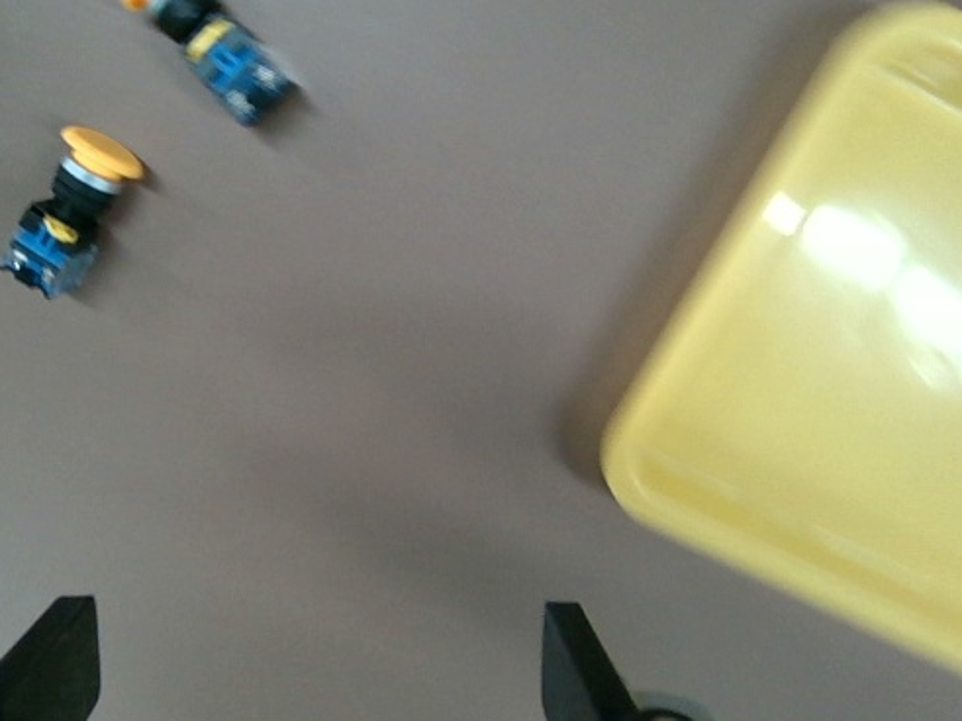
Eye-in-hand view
[request] fingertips to the yellow tray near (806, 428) under 30 inches? Yes or no?
[reply] Yes
[request] Calculate the tool-frame translation, excluding approach, that aligns the gripper with the yellow button near (95, 151).
[reply] Left 4.6 inches / up 4.9 inches
